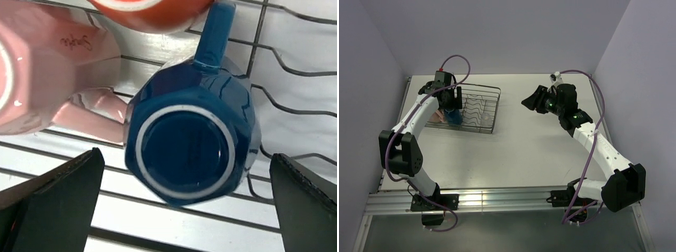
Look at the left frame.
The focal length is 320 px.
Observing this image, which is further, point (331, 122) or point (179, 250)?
point (179, 250)

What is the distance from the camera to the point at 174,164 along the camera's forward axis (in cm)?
15.4

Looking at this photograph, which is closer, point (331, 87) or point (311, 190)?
point (311, 190)

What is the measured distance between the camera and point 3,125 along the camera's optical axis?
0.165 m

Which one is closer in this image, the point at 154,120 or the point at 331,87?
the point at 154,120

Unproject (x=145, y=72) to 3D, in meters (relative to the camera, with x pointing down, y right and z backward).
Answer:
(-0.046, -0.019, -0.283)

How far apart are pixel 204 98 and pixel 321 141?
0.177 meters

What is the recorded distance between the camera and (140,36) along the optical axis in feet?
0.903

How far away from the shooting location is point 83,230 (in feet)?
0.433

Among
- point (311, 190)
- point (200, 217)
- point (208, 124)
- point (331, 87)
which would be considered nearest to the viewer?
point (311, 190)

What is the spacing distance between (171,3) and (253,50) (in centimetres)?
13.2

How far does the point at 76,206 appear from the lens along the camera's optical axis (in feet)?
0.404

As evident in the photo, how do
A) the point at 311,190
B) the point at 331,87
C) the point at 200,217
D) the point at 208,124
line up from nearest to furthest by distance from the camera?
1. the point at 311,190
2. the point at 208,124
3. the point at 331,87
4. the point at 200,217

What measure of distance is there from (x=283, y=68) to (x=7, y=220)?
9.32 inches

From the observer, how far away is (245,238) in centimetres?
31.3

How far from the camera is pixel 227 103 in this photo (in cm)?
15.0

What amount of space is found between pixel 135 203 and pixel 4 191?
0.225 m

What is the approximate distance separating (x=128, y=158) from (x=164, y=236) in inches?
7.52

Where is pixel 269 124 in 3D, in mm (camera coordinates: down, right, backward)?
(-2, 89, -278)

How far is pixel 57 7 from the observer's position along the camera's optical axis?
0.199 m

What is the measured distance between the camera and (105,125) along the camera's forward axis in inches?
8.04

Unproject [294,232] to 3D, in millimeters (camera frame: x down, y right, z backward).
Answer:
(38, 45, -111)

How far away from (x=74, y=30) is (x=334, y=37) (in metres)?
0.199
